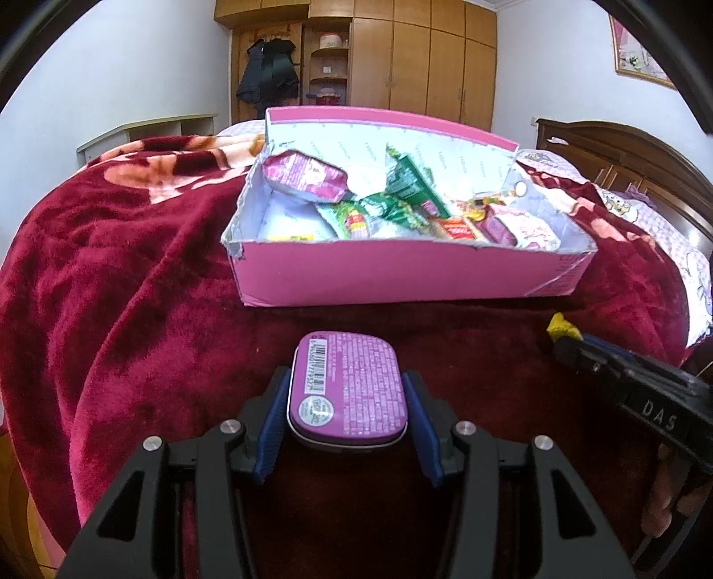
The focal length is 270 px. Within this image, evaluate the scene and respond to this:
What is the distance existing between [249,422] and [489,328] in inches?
6.17

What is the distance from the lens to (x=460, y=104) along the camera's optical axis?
83.64 inches

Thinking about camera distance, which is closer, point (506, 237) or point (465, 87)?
point (506, 237)

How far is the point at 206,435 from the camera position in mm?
69

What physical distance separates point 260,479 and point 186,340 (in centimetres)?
10.2

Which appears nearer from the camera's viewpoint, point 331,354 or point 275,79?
point 331,354

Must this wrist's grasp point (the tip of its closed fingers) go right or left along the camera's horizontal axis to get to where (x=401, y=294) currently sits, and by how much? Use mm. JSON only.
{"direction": "right", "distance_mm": 34}

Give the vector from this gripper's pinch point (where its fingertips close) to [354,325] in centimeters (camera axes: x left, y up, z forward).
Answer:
(-0.6, 2.2, 3.0)

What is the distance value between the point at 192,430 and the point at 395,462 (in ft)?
0.294

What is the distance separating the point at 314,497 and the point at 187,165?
431mm

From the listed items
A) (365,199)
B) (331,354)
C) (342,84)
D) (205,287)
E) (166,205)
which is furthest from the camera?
(342,84)

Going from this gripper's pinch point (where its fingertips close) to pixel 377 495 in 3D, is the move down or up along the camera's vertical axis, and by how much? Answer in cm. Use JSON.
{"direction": "down", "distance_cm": 4.1}

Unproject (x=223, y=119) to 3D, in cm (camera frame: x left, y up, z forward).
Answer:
(140.2, 213.8, 238.2)

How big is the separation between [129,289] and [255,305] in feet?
0.307

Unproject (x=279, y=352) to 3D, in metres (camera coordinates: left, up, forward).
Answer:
(0.036, -0.027, 0.145)

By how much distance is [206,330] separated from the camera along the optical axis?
14.5 cm

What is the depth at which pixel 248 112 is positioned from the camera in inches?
101.76

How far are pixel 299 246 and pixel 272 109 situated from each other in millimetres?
171

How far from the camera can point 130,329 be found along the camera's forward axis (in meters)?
0.124

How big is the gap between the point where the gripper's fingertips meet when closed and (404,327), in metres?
0.052

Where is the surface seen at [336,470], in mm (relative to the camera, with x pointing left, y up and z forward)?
(3, -67, 96)

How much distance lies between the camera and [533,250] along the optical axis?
0.139 metres

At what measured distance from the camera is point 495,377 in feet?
0.448

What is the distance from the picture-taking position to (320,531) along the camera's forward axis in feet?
0.245

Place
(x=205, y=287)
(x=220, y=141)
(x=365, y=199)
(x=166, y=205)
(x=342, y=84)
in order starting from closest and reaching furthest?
(x=205, y=287), (x=365, y=199), (x=166, y=205), (x=220, y=141), (x=342, y=84)

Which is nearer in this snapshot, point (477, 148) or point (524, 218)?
point (524, 218)

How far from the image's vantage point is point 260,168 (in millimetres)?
192
